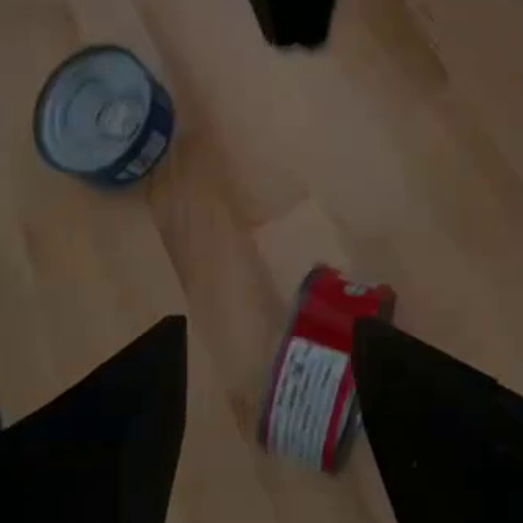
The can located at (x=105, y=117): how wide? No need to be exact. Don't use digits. Nine centimetres
